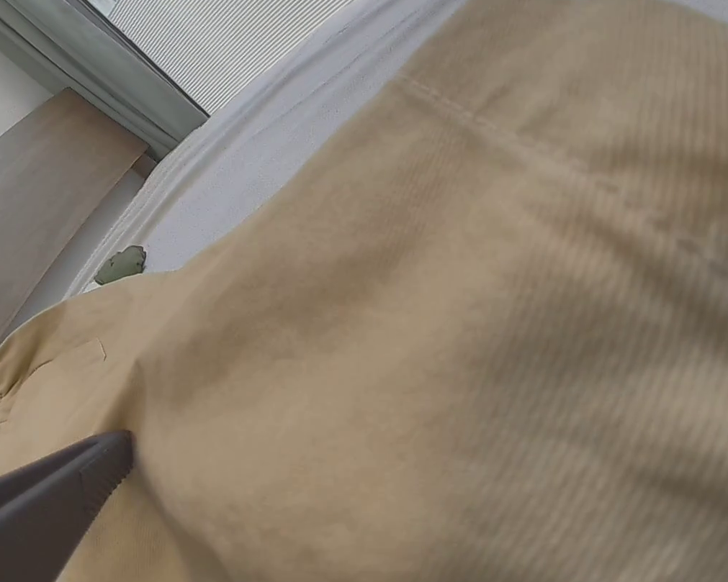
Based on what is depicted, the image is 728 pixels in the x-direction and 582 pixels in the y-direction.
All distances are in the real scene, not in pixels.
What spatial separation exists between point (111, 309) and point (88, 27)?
1223 millimetres

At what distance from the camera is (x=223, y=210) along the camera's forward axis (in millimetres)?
311

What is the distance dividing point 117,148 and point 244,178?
3.664ft

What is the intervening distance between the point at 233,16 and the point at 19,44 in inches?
31.23

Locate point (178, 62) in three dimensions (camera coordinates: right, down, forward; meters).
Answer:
(-0.627, -0.787, 1.043)

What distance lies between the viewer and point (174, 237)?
1.245 ft

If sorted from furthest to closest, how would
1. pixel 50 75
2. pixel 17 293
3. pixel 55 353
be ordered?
pixel 50 75 > pixel 17 293 > pixel 55 353

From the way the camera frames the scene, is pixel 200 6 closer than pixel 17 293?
No

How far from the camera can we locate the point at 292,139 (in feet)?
0.992

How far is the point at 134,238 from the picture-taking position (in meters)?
0.518

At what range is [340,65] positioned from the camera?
1.164ft

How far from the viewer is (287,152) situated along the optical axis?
11.45 inches

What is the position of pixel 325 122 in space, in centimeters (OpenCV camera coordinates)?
(-2.8, -13.3, 27.6)

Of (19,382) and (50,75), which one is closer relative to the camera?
(19,382)

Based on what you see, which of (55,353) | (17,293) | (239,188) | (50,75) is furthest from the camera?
(50,75)

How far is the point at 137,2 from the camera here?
2.846ft

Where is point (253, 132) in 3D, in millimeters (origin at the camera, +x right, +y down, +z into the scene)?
(-135, -197, 424)

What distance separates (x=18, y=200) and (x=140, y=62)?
23.17 inches

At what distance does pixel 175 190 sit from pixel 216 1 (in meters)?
0.841

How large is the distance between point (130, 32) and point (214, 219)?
1.231 meters

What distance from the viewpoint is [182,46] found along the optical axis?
0.998 m

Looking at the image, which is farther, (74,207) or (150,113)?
(150,113)

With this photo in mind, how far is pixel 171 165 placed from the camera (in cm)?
90.8
